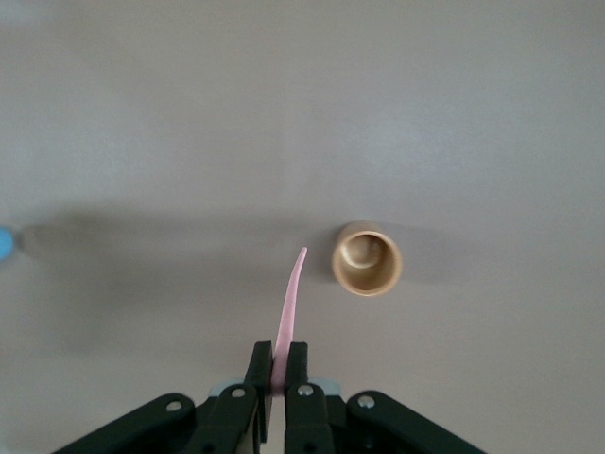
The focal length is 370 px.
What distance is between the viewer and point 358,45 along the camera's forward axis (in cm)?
52.8

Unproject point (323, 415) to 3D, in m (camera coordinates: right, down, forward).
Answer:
(0.005, 0.053, 0.104)

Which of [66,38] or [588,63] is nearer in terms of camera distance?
[588,63]

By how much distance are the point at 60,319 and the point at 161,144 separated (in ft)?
1.20

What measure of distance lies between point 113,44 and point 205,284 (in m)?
0.40

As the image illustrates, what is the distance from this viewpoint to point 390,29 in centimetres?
52.0

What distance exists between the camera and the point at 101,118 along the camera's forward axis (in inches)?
22.97

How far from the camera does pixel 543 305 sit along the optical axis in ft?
1.81

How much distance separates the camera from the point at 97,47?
568 millimetres

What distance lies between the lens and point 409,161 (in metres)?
0.54

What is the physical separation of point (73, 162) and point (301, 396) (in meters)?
0.64

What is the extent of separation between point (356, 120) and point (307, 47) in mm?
129

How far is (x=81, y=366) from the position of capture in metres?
0.65

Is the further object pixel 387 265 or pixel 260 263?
pixel 260 263

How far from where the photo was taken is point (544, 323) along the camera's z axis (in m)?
0.56

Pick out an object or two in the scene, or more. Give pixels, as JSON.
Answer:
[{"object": "chopstick", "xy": [291, 304]}]

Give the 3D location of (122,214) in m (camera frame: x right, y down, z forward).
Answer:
(-0.302, -0.024, 0.602)

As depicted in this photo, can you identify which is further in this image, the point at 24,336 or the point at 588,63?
the point at 24,336
